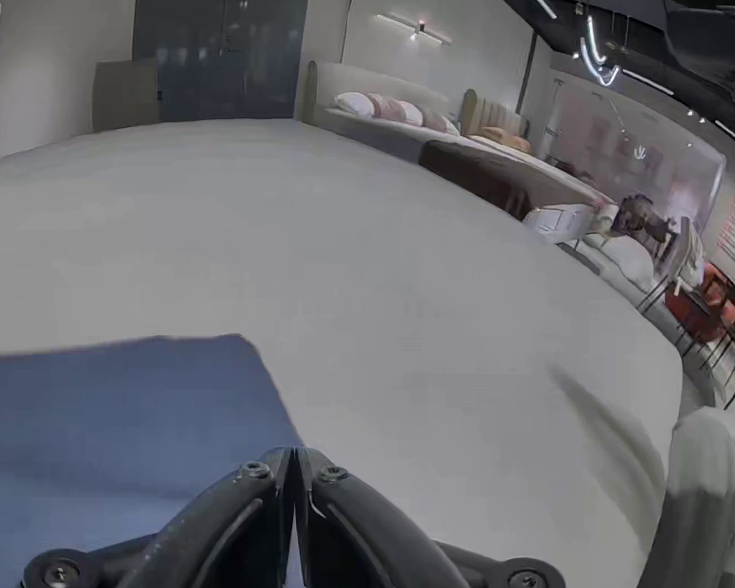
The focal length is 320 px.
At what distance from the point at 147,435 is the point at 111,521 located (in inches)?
1.90

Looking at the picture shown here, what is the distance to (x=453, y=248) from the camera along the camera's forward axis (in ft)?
1.309

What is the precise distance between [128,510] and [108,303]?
0.512ft

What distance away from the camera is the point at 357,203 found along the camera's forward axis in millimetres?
446

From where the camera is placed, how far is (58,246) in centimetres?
21.6

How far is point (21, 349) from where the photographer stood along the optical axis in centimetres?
12.1

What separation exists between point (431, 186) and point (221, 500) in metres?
0.683

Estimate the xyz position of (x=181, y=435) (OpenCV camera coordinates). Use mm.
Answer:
(-88, 68, 125)

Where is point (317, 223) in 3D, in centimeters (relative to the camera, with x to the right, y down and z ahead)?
(-5.6, -8.2, 36.1)

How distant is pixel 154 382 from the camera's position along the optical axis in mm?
144

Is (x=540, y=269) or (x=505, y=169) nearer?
(x=540, y=269)

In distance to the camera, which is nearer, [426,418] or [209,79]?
[426,418]

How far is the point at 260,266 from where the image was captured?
26.1 centimetres

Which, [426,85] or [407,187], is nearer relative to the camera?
[407,187]

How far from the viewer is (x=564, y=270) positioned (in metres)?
0.480

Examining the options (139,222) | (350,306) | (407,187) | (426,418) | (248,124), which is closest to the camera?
(426,418)

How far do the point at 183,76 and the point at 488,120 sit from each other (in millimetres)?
4016

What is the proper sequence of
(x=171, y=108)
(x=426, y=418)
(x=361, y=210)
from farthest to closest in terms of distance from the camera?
(x=171, y=108)
(x=361, y=210)
(x=426, y=418)

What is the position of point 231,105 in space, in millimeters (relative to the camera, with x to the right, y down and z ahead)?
(-1083, -1665, 2279)

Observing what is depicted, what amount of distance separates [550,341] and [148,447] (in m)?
0.336

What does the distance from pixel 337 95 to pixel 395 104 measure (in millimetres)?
531

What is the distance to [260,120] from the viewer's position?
42.38 inches

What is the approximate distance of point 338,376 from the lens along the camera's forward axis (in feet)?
0.616
